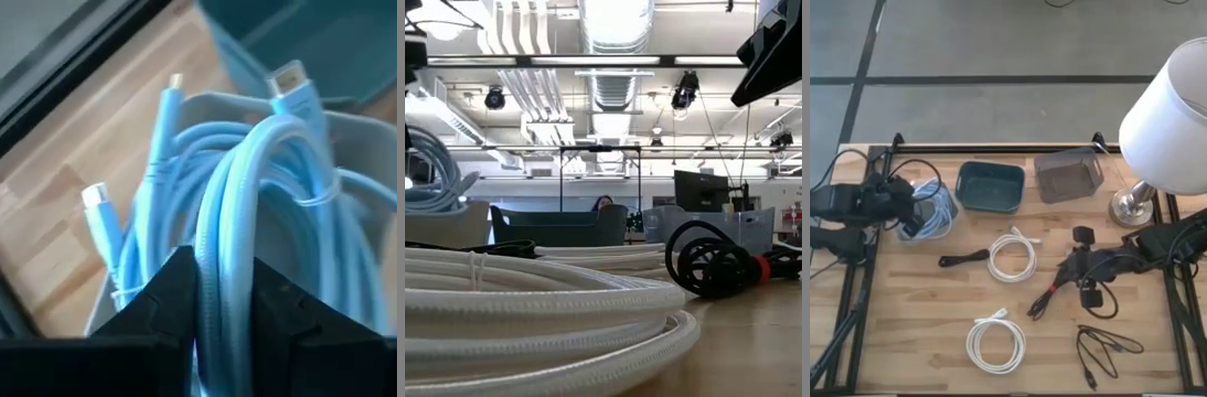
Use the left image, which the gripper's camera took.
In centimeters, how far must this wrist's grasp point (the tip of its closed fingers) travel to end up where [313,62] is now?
26.0

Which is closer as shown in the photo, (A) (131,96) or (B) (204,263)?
(B) (204,263)

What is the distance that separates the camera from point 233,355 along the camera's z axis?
80 mm

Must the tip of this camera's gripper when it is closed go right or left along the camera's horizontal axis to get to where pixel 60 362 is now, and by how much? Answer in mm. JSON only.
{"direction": "left", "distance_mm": 19}

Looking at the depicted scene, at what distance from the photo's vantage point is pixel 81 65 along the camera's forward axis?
0.33 meters

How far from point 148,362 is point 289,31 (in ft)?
1.12

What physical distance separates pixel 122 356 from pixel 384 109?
0.31 metres

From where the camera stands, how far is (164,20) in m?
0.35

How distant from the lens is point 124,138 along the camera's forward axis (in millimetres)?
311

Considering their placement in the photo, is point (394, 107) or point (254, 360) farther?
point (394, 107)

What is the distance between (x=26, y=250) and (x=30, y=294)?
3.7cm

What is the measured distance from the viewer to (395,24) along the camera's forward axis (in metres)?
0.31

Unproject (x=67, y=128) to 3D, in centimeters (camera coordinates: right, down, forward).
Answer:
(-12.0, -6.4, 32.3)

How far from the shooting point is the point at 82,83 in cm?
33.7

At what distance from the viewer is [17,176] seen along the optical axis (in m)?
0.31

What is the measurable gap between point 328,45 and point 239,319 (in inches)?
11.82

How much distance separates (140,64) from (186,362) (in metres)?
0.31

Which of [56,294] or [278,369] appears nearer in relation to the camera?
[278,369]

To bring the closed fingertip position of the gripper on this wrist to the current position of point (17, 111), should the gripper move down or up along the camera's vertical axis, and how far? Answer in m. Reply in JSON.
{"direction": "up", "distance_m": 0.101}

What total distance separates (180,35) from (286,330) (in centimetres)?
33.0

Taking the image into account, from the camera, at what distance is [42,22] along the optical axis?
5.171 feet

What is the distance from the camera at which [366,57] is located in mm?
305

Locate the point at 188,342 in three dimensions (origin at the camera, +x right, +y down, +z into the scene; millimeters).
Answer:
(-2, 27, 67)

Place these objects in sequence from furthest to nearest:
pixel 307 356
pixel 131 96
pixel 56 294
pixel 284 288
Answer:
pixel 131 96, pixel 56 294, pixel 284 288, pixel 307 356

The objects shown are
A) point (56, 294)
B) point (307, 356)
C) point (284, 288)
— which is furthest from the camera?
point (56, 294)

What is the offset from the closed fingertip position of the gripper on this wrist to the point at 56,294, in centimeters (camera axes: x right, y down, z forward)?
(-11.6, 5.5, 16.3)

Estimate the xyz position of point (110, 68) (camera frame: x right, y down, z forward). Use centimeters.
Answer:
(-8.4, -12.3, 33.7)
